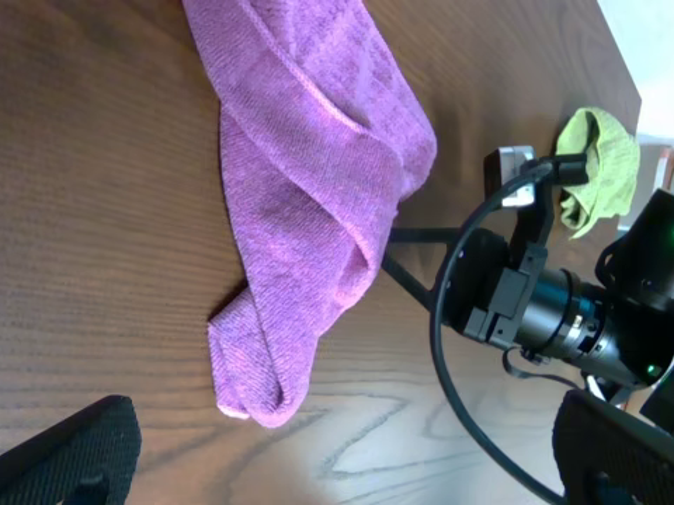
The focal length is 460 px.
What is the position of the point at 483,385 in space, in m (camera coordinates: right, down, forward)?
(0.171, 0.155, 0.529)

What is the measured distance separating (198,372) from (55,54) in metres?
0.167

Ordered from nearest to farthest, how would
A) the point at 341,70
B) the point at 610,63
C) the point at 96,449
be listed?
the point at 96,449 < the point at 341,70 < the point at 610,63

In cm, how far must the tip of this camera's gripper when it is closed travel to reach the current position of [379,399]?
30.3

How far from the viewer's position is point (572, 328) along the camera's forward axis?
280mm

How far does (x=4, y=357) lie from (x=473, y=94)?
0.400m

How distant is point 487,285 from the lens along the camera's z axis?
10.84 inches

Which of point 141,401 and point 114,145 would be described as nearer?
point 114,145

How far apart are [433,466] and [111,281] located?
1.277ft

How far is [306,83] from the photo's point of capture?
0.245m

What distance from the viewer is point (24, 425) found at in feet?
0.635

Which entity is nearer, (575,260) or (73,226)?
(73,226)

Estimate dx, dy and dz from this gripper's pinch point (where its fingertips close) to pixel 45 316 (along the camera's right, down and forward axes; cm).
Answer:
(-12.4, -0.7, 9.9)

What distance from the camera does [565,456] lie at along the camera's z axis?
0.268ft

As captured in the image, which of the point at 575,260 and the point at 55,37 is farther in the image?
the point at 575,260

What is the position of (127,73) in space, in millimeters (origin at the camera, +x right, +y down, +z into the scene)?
(-94, -80, 204)

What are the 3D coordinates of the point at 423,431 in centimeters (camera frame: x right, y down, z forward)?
(8.4, 17.5, 44.4)

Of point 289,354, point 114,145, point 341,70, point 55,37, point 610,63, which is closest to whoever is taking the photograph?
point 55,37

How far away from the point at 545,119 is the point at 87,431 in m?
0.584

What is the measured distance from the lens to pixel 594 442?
73mm

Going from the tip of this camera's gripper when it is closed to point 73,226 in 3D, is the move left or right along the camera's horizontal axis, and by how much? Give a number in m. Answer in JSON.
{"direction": "left", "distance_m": 0.114}

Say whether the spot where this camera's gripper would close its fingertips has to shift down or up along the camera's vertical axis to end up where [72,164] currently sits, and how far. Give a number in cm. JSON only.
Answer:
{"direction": "up", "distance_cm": 7.1}

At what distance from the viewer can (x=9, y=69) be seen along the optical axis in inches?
6.81

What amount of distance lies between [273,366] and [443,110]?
0.261 meters

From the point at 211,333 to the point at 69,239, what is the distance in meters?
0.087

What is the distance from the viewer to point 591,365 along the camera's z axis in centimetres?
29.0

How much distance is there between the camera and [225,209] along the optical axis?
0.820ft
